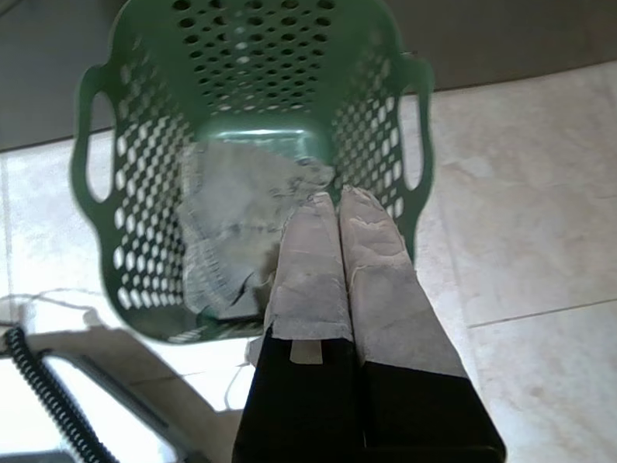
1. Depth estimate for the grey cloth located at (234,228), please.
In camera coordinates, the grey cloth located at (234,228) has a depth of 25.0 inches.
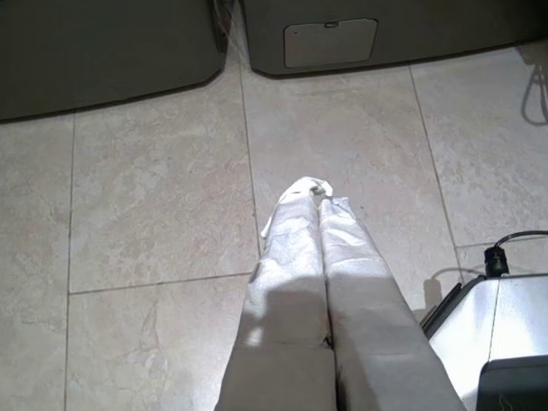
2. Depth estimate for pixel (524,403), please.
In camera coordinates, pixel (524,403) has a depth of 21.2 inches.
